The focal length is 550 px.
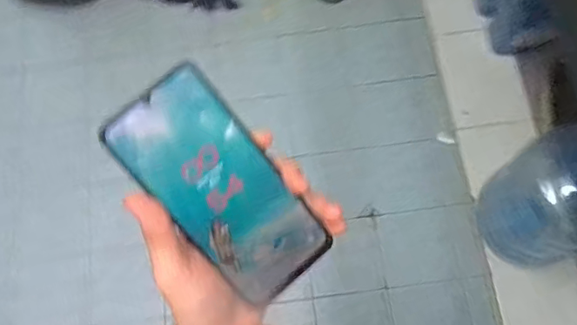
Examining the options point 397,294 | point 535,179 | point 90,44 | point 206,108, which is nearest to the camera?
point 206,108

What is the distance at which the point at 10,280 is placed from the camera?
1.53 metres

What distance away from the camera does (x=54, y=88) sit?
171.0 cm

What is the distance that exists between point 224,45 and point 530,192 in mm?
1030

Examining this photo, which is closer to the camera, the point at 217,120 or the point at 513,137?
the point at 217,120

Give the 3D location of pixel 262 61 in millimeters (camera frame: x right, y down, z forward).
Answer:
(-87, -337, 1847)

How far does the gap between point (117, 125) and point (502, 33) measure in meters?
1.48

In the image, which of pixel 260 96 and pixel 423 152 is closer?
pixel 423 152

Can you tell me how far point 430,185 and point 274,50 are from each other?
2.232 ft

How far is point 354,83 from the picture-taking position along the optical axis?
181.3 cm

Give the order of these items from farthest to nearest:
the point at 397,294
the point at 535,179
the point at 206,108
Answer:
the point at 397,294
the point at 535,179
the point at 206,108

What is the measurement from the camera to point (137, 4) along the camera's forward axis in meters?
1.79

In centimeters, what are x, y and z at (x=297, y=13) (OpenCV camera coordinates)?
(2.8, -48.5, 180.5)

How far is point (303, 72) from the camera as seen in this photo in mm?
1854

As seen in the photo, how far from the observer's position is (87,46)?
177.0 centimetres

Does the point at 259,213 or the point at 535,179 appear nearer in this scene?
the point at 259,213

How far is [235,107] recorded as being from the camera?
6.151ft

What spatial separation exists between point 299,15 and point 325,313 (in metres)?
0.94

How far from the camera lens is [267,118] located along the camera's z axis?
1.88 m

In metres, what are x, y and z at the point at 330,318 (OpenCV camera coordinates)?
(0.112, 0.417, 1.477)

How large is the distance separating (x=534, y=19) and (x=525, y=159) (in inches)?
16.27

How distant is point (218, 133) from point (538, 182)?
1078 mm

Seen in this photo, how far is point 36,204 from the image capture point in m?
1.54
